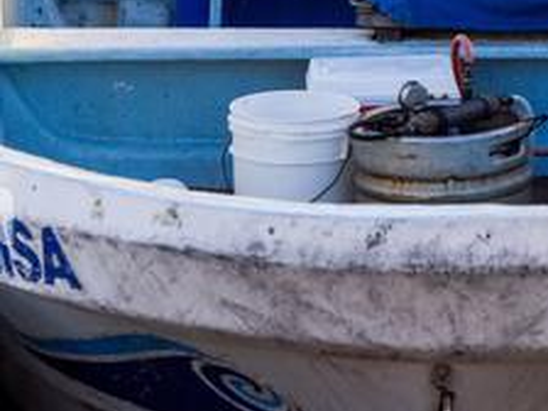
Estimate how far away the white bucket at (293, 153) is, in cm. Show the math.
Endpoints: (227, 115), (357, 114)
Real span: about 28.8 cm
Apparent span = sqrt((357 - 227)^2 + (115 - 114)^2) = 130 px
Focal length: about 4660 px
Depth = focal length * real span / apparent span = 4660 * 28.8 / 130 = 1032.4 cm
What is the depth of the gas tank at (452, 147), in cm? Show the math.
Endpoints: (348, 147), (533, 147)
Real span: about 39.6 cm
Apparent span = 533 - 348 = 185 px
Depth = focal length * real span / apparent span = 4660 * 39.6 / 185 = 997.5 cm
